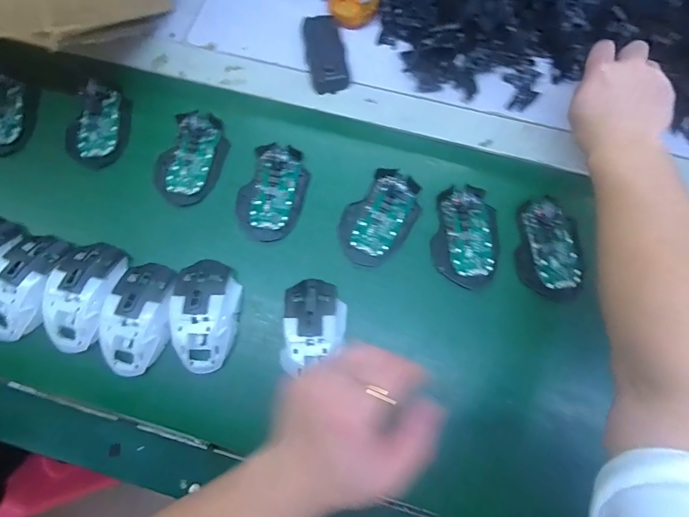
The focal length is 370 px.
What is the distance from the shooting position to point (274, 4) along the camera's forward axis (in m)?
0.52

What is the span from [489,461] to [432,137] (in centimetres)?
44.1

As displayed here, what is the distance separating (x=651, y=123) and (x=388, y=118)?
0.26 m

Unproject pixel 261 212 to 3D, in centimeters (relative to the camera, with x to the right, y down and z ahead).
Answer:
(-9.7, -5.4, 42.8)

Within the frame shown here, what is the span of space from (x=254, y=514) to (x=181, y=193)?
1.115ft

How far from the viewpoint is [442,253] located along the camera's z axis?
42.1cm

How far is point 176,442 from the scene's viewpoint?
1.209 ft

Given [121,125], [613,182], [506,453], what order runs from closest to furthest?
[613,182] < [121,125] < [506,453]

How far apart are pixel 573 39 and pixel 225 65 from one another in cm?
44.9

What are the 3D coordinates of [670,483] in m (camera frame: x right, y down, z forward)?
(0.180, 0.124, 0.207)

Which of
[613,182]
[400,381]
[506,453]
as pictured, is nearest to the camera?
[400,381]

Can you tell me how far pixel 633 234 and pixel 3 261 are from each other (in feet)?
1.96

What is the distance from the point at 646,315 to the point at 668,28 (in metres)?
0.40

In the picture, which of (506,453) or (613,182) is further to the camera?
(506,453)

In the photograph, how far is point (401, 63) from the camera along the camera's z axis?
48.6 cm

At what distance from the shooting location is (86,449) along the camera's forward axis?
0.37 m

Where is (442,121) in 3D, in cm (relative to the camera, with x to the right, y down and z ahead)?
(12.2, -17.2, 46.9)

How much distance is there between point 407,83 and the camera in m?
0.48

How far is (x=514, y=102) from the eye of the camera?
47.5cm

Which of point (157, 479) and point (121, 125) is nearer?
point (157, 479)

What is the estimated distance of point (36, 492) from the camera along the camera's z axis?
1.916 feet

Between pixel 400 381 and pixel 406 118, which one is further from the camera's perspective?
pixel 406 118

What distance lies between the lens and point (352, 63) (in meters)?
0.48
